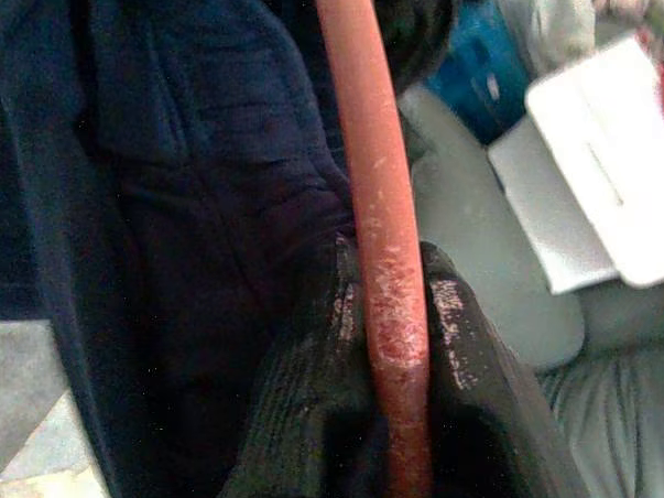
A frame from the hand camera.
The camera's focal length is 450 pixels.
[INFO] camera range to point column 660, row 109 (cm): 66
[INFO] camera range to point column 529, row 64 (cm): 84
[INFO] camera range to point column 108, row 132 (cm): 11
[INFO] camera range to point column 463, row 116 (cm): 88
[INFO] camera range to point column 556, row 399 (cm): 82
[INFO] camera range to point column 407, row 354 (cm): 6
